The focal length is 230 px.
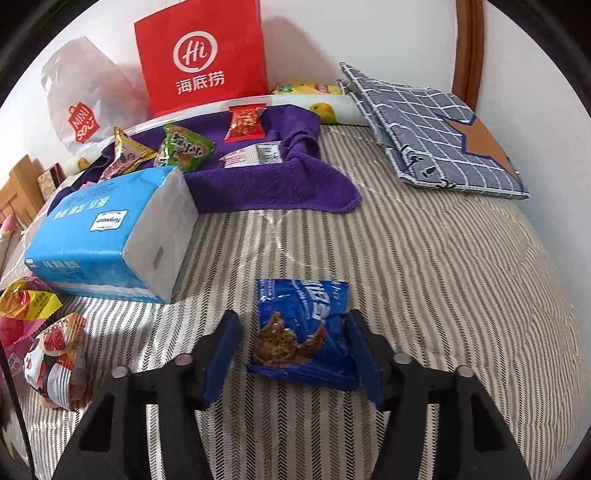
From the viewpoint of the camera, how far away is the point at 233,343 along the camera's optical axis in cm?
9.7

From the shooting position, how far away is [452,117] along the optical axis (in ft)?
0.974

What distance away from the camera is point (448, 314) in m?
0.117

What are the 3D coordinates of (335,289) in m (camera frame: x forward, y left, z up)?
(0.124, -0.023, -0.027)

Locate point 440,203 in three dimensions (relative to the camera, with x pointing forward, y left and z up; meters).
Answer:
(0.195, -0.147, 0.039)

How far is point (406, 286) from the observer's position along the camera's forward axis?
0.133 m

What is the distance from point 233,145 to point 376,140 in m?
0.203

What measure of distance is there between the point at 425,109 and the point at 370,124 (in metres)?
0.140

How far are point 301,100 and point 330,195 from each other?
0.226 meters

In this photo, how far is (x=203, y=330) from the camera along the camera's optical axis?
0.115m

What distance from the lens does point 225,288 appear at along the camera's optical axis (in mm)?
135

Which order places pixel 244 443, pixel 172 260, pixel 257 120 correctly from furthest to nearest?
1. pixel 257 120
2. pixel 172 260
3. pixel 244 443

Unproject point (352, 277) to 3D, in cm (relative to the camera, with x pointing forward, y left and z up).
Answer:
(14.0, -3.6, -2.3)

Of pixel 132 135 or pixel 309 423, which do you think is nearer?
pixel 309 423

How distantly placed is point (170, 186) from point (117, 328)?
0.338 feet

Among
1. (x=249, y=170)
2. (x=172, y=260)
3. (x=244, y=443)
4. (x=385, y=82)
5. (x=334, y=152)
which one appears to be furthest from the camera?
(x=385, y=82)

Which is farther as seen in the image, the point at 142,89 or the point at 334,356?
the point at 142,89

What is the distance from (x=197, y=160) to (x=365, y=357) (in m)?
0.241

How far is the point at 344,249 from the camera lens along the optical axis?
0.156m

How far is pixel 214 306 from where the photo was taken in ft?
0.414

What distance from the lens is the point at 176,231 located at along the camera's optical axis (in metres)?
0.139

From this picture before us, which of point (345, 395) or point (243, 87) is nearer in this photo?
point (345, 395)

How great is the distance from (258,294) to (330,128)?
29.9cm
